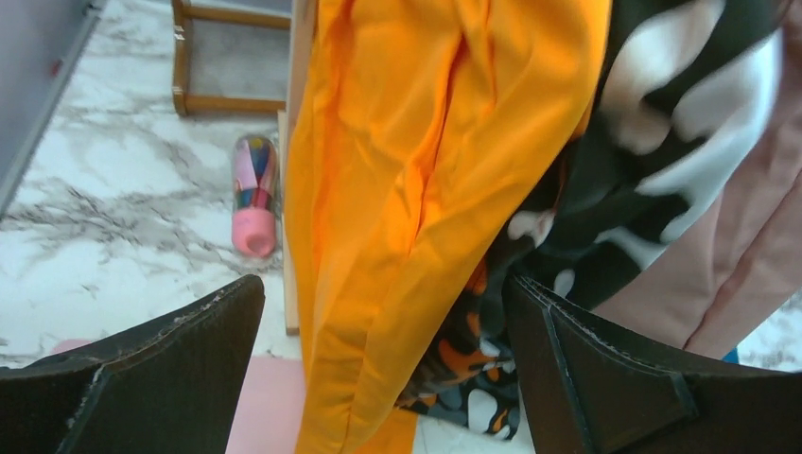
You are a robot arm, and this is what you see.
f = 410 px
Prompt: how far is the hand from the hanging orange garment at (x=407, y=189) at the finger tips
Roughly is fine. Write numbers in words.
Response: four centimetres

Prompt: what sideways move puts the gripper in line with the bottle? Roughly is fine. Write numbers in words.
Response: left fourteen centimetres

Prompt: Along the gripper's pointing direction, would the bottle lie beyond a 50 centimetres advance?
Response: nope

